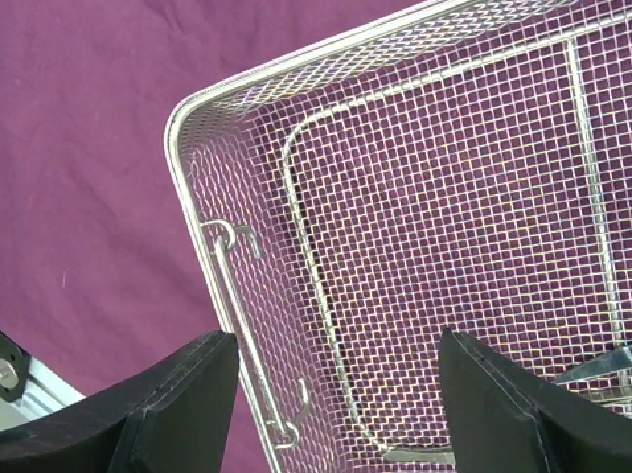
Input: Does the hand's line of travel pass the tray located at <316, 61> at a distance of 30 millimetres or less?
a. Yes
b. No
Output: a. Yes
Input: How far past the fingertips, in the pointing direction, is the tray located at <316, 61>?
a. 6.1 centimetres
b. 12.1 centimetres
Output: b. 12.1 centimetres
